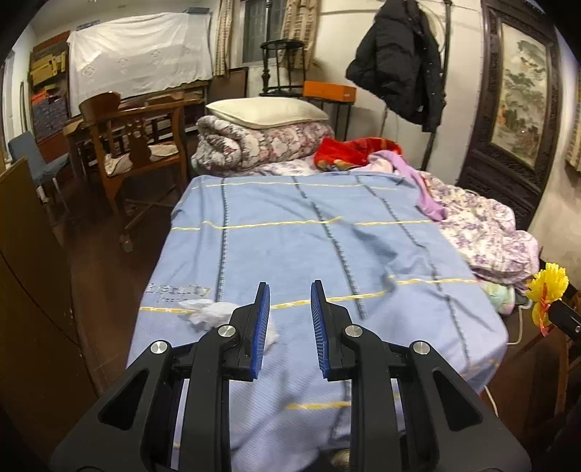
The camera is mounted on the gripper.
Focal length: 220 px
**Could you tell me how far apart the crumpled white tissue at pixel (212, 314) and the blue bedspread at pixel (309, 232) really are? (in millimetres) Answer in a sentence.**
Going straight from the crumpled white tissue at pixel (212, 314) to the blue bedspread at pixel (309, 232) covers 194 mm.

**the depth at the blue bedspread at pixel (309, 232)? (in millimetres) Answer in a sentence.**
In this image, the depth of the blue bedspread at pixel (309, 232) is roughly 351 mm.

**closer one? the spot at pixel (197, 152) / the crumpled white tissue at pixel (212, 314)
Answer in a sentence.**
In this photo, of the spot at pixel (197, 152) and the crumpled white tissue at pixel (212, 314), the one closer to the camera is the crumpled white tissue at pixel (212, 314).

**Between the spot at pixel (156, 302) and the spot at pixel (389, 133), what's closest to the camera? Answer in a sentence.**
Of the spot at pixel (389, 133) and the spot at pixel (156, 302), the one nearer the lens is the spot at pixel (156, 302).

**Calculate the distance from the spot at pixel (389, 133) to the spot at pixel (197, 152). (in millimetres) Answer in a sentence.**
The direct distance between the spot at pixel (389, 133) and the spot at pixel (197, 152) works out to 1280 mm.

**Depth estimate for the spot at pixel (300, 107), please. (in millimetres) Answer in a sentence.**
The camera sees the spot at pixel (300, 107) at a depth of 1187 mm.

